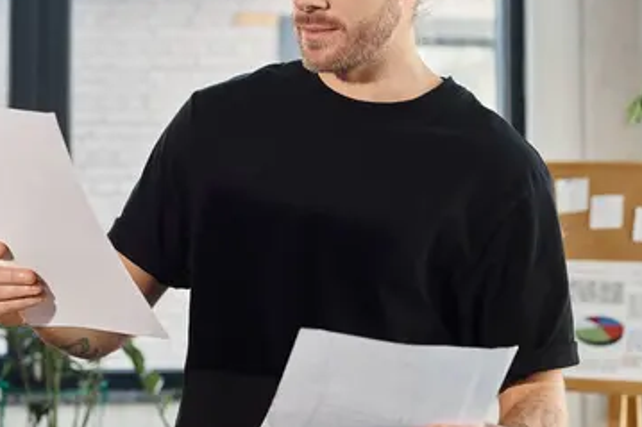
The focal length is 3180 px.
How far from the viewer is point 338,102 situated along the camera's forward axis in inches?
136

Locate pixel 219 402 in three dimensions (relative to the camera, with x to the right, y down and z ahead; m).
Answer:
(-0.11, 0.20, 3.30)

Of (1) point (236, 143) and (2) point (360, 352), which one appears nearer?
(2) point (360, 352)

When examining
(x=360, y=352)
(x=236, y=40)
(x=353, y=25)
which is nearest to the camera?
(x=360, y=352)

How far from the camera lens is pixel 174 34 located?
30.3ft

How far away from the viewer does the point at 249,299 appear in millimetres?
3335

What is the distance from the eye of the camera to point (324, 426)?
2974 mm

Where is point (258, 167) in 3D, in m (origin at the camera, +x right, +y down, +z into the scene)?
(-0.07, -0.05, 3.40)

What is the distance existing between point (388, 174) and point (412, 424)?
0.46 meters

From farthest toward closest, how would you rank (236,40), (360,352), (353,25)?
(236,40) > (353,25) > (360,352)

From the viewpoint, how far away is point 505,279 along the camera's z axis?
3.42m

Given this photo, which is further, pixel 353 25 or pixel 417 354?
pixel 353 25

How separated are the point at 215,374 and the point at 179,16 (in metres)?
5.97

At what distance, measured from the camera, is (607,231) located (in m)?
8.10

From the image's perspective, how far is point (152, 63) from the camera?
9205 mm

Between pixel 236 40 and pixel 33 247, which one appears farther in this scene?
pixel 236 40

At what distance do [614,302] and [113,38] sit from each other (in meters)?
1.90

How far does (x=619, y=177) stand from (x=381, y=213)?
476cm

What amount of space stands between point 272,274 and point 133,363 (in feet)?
16.2

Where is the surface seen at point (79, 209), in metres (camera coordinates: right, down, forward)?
(-0.24, 0.00, 3.16)

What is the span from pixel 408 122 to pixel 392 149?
63 mm

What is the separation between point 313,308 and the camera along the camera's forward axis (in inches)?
130

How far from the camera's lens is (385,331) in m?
3.31
